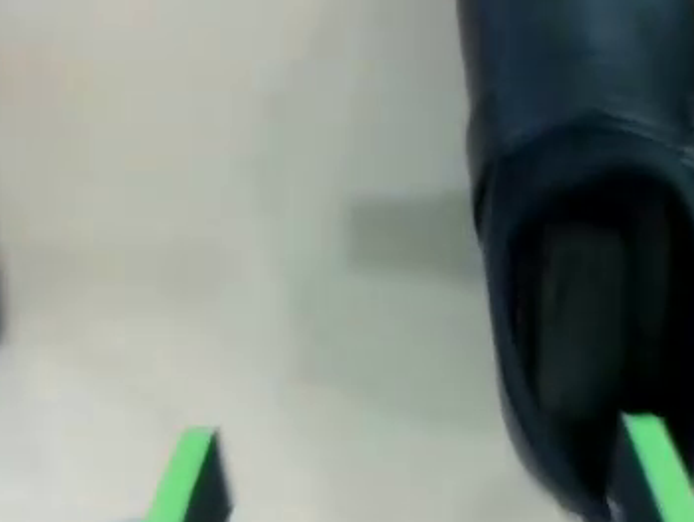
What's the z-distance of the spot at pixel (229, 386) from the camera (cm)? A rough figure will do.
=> Approximately 31 centimetres
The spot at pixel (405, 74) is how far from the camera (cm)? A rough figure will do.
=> Approximately 26 centimetres
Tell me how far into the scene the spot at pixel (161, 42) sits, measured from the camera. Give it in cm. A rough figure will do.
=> Approximately 28 centimetres
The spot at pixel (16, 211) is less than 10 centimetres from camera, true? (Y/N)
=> N
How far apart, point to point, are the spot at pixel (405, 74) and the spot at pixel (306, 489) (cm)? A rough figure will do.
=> Approximately 18 centimetres
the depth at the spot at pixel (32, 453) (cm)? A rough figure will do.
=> Approximately 34 centimetres
